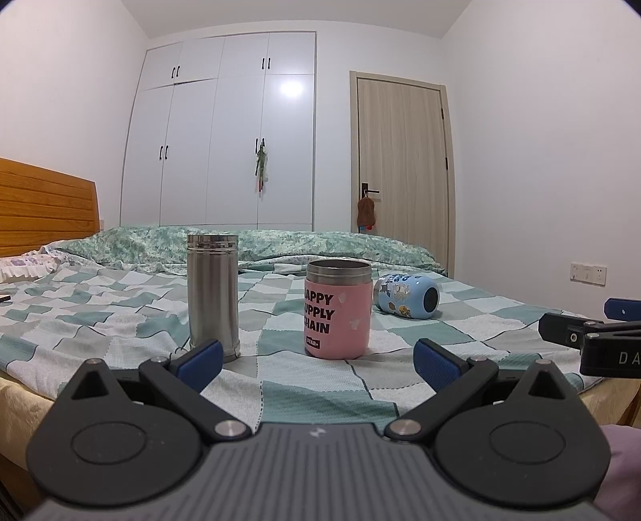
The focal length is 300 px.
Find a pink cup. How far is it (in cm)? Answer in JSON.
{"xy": [337, 286], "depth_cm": 32.1}
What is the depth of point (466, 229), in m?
2.27
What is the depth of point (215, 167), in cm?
223.3
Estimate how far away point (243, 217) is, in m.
2.29
